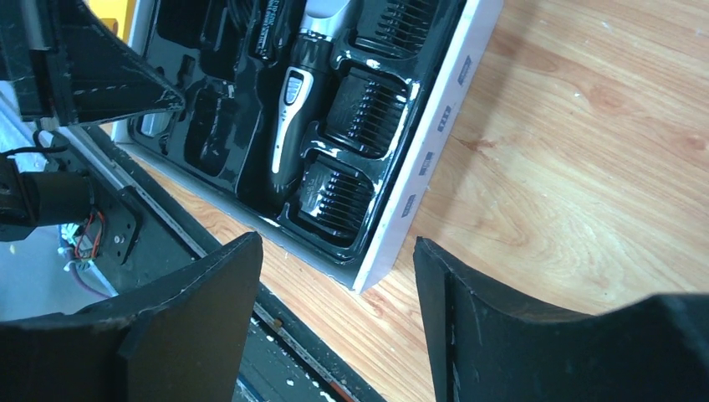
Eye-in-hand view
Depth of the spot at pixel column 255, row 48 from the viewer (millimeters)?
Depth: 260 millimeters.

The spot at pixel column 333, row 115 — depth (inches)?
It's about 9.3 inches away.

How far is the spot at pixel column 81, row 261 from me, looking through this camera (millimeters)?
The spot at pixel column 81, row 261 sits about 460 millimeters away.

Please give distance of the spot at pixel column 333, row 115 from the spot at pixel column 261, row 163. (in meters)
I'd say 0.070 meters.

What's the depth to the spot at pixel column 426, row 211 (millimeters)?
The camera is 260 millimeters from the spot at pixel column 426, row 211.

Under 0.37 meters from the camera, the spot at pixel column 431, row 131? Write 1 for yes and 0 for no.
1

